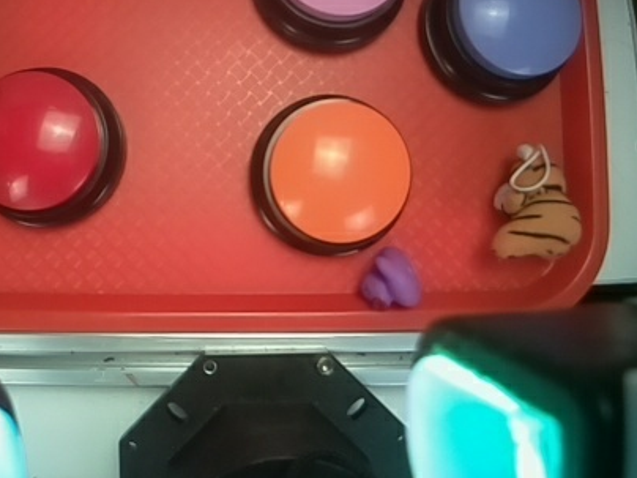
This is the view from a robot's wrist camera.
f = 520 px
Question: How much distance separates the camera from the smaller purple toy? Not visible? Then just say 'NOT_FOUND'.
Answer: 29.5 cm

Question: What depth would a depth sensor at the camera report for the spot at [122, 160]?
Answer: 27.0 cm

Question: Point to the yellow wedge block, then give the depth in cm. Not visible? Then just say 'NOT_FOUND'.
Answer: NOT_FOUND

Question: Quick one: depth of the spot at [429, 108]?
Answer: 31.4 cm

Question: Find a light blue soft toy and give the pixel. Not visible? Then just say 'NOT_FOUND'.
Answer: NOT_FOUND

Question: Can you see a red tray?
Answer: yes

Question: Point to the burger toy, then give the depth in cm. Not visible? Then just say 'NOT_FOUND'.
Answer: NOT_FOUND

